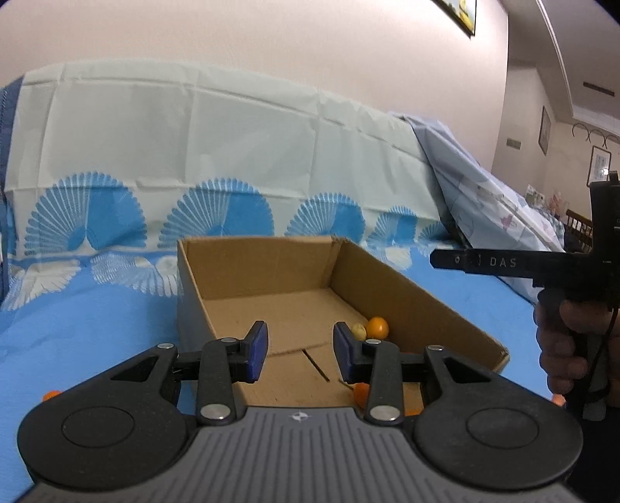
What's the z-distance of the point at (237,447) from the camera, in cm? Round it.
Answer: 5
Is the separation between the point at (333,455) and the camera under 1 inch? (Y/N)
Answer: N
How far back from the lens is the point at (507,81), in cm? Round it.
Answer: 201
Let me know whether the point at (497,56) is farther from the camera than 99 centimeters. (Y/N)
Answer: Y
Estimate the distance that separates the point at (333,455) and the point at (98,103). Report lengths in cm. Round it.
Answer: 63
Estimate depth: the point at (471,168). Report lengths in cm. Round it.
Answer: 89
